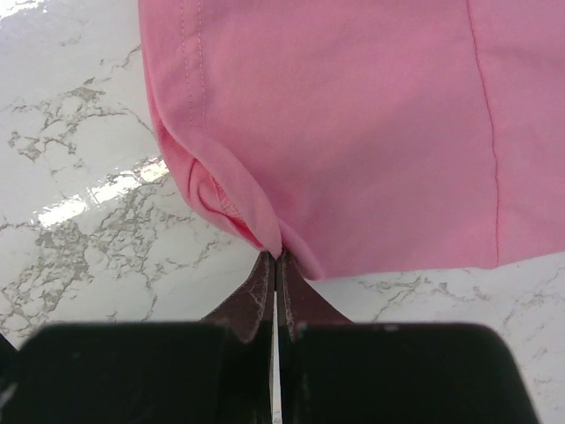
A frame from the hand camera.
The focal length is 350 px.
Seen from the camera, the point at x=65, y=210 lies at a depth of 147 millimeters.
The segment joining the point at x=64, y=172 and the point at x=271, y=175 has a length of 87 millimeters.
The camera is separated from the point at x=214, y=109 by 144 millimeters.
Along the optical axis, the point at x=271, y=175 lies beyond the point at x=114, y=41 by 28 millimeters.
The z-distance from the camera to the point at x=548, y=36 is 164 millimeters.
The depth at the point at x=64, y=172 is 142 millimeters.
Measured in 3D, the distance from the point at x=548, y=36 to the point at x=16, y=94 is 234 millimeters.
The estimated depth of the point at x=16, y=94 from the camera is 130 millimeters.
